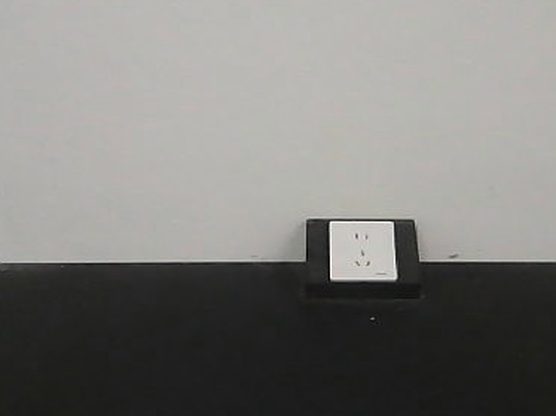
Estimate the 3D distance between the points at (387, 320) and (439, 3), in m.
0.39
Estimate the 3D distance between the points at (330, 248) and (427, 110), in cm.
21.4
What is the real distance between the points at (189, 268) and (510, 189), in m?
0.45
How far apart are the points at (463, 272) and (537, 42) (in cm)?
32.0
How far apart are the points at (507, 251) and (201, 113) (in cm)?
45.2
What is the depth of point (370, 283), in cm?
92.1
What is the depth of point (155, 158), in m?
0.94
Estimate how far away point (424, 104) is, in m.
0.92
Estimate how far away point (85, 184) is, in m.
0.96
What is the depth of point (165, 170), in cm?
95.2
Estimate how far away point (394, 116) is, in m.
0.93
